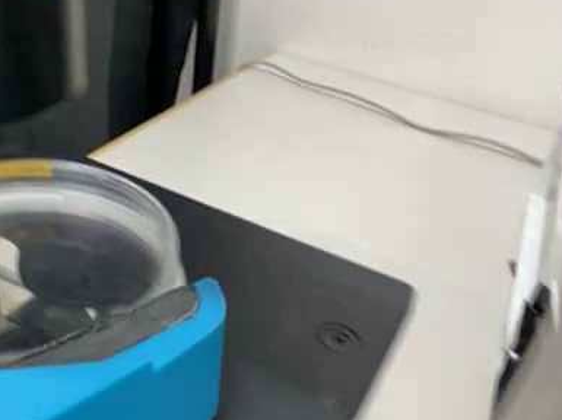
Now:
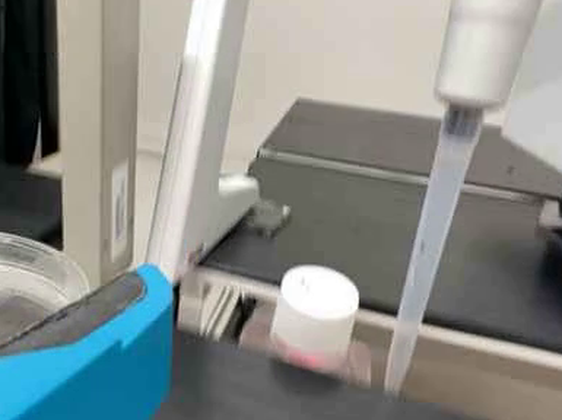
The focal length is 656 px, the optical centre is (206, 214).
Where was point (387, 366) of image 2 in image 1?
out of view
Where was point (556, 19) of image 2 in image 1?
out of view
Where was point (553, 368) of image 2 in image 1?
out of view
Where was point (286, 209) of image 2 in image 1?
out of view
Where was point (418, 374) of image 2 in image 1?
out of view
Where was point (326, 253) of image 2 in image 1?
out of view
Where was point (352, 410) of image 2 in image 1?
out of view
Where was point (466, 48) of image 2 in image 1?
out of view
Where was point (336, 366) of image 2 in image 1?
out of view
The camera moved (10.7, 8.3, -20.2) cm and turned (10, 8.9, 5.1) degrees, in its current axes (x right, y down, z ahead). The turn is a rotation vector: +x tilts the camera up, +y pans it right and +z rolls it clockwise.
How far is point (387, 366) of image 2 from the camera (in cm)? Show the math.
Match in image 1: out of view, so can't triangulate
Depth ≈ 34.2 cm
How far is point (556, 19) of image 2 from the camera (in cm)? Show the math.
Match in image 1: out of view, so can't triangulate
Depth ≈ 51.5 cm
